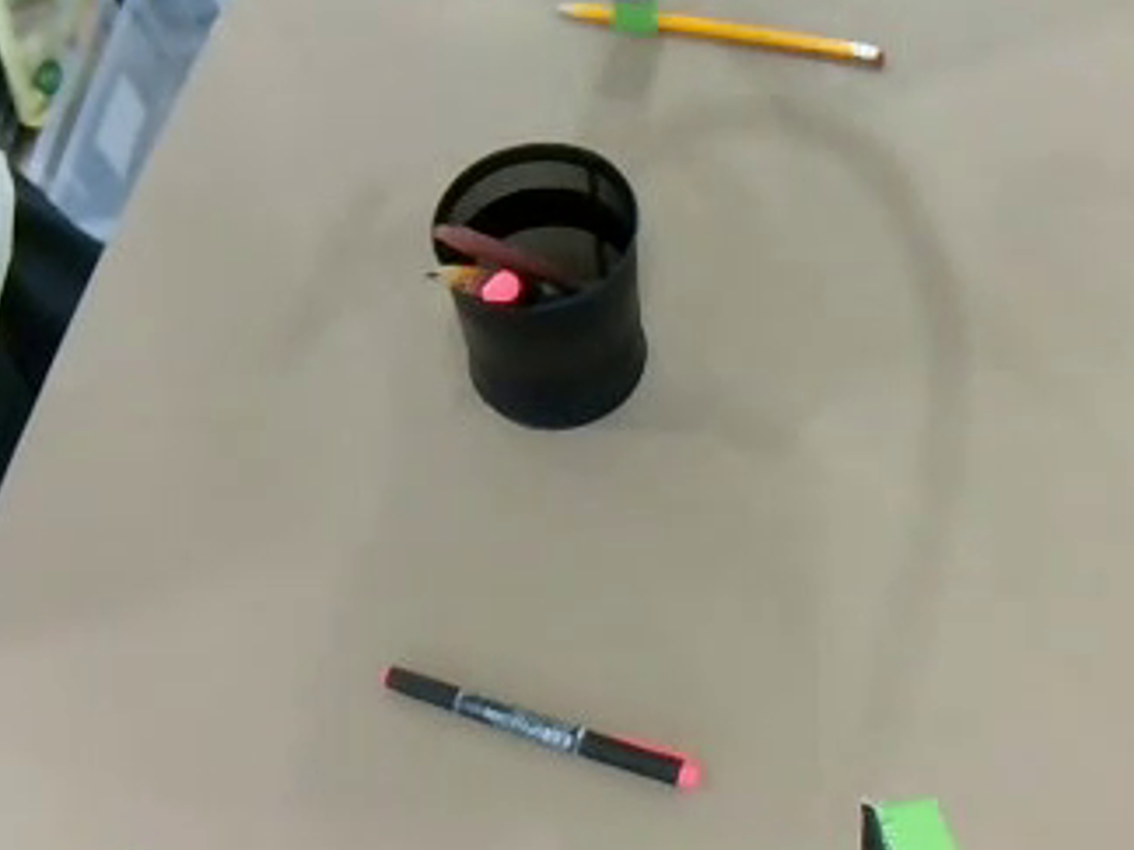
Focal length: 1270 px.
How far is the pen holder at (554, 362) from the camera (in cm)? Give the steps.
Physical size ≈ 12.4 cm
Opposite edges: (519, 147), (585, 422)
Size in the image = √((585 - 519)² + (422 - 147)²) = 283 px
Depth = focal length · physical size / size in the image = 1270 · 12.4 / 283 = 55.6 cm
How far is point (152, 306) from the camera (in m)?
0.630
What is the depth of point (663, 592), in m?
0.532
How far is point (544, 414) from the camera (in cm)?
56.3
